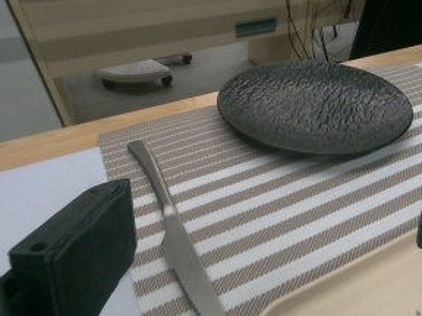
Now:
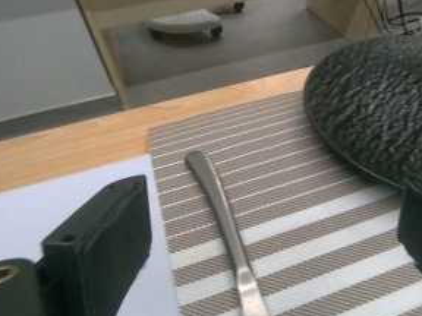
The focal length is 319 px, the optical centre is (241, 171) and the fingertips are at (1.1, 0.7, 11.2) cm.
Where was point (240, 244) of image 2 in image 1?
[168, 194]
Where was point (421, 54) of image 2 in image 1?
[307, 72]
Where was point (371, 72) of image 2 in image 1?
[270, 84]
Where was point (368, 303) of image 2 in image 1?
[257, 219]
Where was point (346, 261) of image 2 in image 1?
[244, 197]
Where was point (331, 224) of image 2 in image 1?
[235, 178]
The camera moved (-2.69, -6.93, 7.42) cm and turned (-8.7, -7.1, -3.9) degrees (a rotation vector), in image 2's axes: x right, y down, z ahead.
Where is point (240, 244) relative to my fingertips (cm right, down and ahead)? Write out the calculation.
Match in image 1: (168, 194)
Lens distortion: small
With the camera's turn undone = (168, 194) rotated by (8.7, 7.1, 3.9) degrees = (209, 142)
Shift in y = 142 − 244 = -102 px
Pixels from centre = 142 − 171 = -29 px
Depth = (focal length × move down − pixels from centre × move ahead) ÷ shift = (319 × (-6.93) − (-29) × 7.42) ÷ (-102) = (-2210.67 − (-215.18)) ÷ (-102) = -1995.49 ÷ (-102) = 19.6 cm
Right of the camera = (x − centre x) × depth ÷ focal length = (240 − 241) × 19.6 ÷ 319 = -0.1 cm
Down from the camera = (y − centre y) × depth ÷ focal length = (244 − 171) × 19.6 ÷ 319 = 4.5 cm
Offset = (right, down, depth) − fingertips = (-0.1, 4.5, 19.6) − (1.1, 0.7, 11.2) = (-1.2, 3.8, 8.4) cm
If I closed now, would that point be between the fingertips? no
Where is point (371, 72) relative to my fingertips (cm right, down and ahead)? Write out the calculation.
Match in image 1: (270, 84)
Lens distortion: small
With the camera's turn undone = (270, 84) rotated by (8.7, 7.1, 3.9) degrees = (321, 31)
Shift in x = 321 − 371 = -50 px
Pixels from centre = 321 − 241 = 80 px
Depth = (focal length × move right − pixels from centre × move ahead) ÷ shift = (319 × (-2.69) − 80 × 7.42) ÷ (-50) = (-858.11 − 593.6) ÷ (-50) = -1451.71 ÷ (-50) = 29.0 cm
Right of the camera = (x − centre x) × depth ÷ focal length = (371 − 241) × 29.0 ÷ 319 = 11.8 cm
Down from the camera = (y − centre y) × depth ÷ focal length = (72 − 171) × 29.0 ÷ 319 = -9.0 cm
Offset = (right, down, depth) − fingertips = (11.8, -9.0, 29.0) − (1.1, 0.7, 11.2) = (10.7, -9.7, 17.8) cm
If I closed now, would that point be between the fingertips? no
